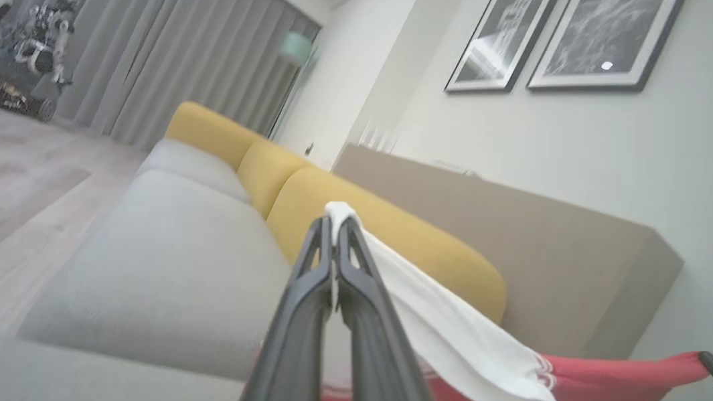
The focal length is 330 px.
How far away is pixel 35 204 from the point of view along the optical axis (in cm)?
121.8

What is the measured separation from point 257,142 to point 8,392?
2.379 meters

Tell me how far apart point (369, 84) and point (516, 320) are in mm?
1586

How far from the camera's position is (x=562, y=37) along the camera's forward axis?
52.10 inches

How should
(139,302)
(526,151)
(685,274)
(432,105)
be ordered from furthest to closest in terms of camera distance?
(432,105), (526,151), (685,274), (139,302)

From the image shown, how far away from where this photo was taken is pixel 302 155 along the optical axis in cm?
247.1

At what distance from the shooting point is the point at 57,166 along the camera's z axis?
1.681 metres

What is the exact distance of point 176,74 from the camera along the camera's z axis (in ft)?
10.070

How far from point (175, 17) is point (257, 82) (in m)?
0.945

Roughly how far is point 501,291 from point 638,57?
2.994 ft

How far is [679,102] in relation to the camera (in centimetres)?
94.5

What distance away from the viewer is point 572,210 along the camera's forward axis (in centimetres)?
81.9

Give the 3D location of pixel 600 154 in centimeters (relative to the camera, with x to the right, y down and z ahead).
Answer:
(77.2, -14.5, 107.3)

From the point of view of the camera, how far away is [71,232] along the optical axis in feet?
3.846

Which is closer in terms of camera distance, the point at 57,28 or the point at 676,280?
the point at 676,280

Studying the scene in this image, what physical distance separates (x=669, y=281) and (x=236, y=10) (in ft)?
12.231

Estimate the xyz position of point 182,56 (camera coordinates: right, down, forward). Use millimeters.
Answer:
(-1704, -1416, 3058)

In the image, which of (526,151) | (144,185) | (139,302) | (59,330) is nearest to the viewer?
(59,330)

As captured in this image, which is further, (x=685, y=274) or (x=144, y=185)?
(x=144, y=185)

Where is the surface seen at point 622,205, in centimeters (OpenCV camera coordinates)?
(76.1, 1.5, 96.9)

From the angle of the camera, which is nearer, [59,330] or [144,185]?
[59,330]

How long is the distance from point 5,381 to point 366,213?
809 mm

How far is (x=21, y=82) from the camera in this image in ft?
7.098
